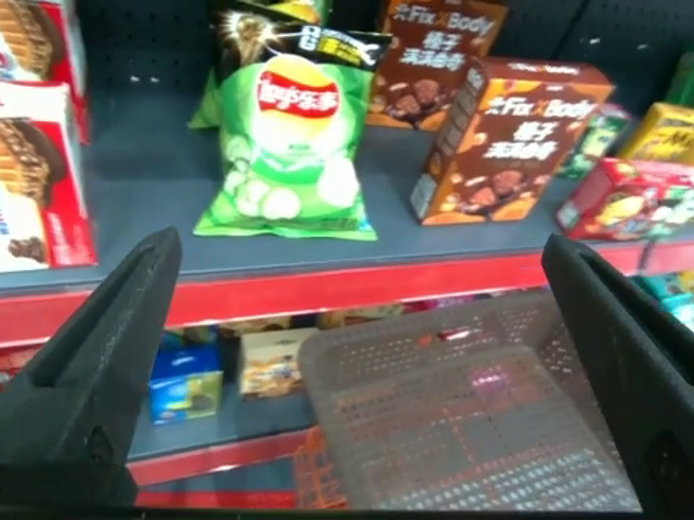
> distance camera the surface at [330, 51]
About 43 cm.
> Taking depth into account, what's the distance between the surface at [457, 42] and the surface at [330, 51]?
About 20 cm.
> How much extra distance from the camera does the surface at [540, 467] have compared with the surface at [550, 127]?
About 8 cm.
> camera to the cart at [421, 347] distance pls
About 54 cm.
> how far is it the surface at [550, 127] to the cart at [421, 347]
About 26 cm.
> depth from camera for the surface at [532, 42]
About 69 cm.
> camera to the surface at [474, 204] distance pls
About 51 cm.
